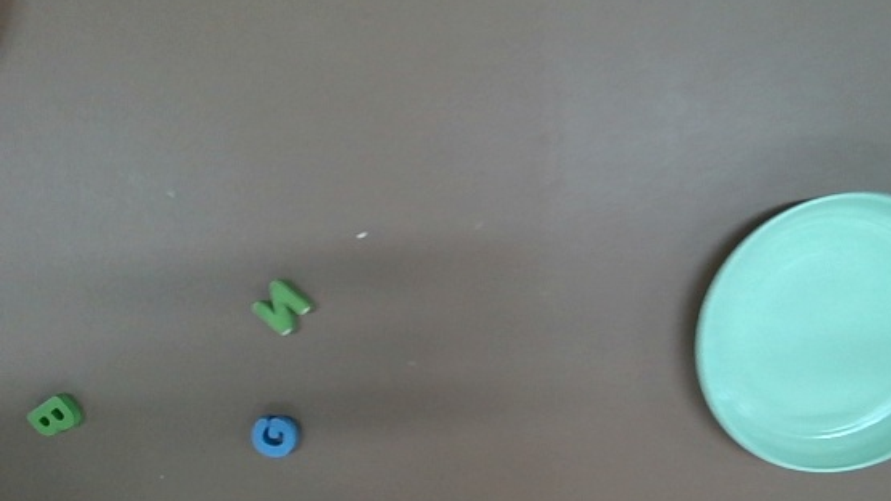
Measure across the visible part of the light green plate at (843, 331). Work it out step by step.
True size ≈ 19.6 cm
Edges: (842, 195), (842, 469)
Size in the image = 469 - 195 = 274 px
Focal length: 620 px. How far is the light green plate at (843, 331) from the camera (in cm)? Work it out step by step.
Depth = focal length × true size / size in the image = 620 × 19.6 / 274 = 44.4 cm
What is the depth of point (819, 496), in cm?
47.9
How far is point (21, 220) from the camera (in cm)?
42.8
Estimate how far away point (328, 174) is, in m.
0.42
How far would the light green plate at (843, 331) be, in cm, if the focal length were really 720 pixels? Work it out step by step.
Depth = focal length × true size / size in the image = 720 × 19.6 / 274 = 51.5 cm
